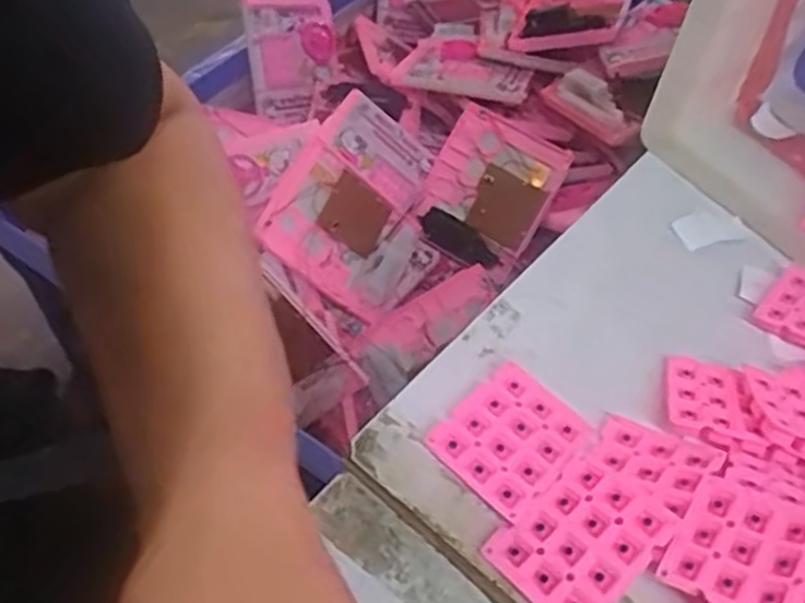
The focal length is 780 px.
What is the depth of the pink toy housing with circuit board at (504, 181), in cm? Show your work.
Edge pixels: (560, 147), (501, 259)
Real span: about 14.1 cm
Span in pixels = sqrt((560 - 501)^2 + (259 - 147)^2) = 127 px
Depth = focal length * real span / span in pixels = 780 * 14.1 / 127 = 86.6 cm
